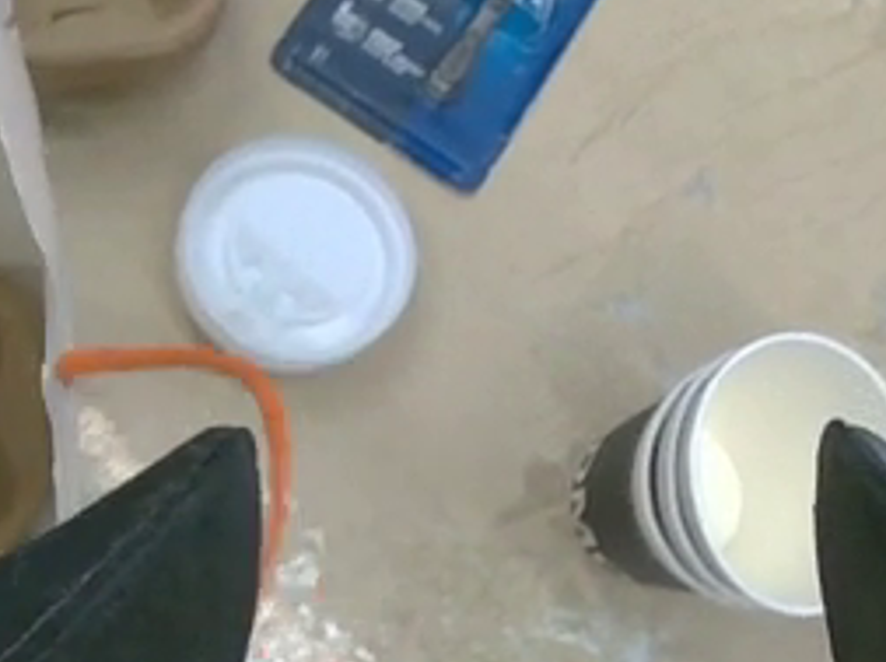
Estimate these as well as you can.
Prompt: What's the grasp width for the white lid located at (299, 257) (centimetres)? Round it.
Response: 9

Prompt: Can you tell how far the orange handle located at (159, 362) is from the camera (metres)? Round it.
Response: 0.53

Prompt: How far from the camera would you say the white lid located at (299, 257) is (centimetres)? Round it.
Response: 54

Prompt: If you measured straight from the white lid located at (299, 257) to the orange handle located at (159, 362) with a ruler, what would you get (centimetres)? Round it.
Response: 7

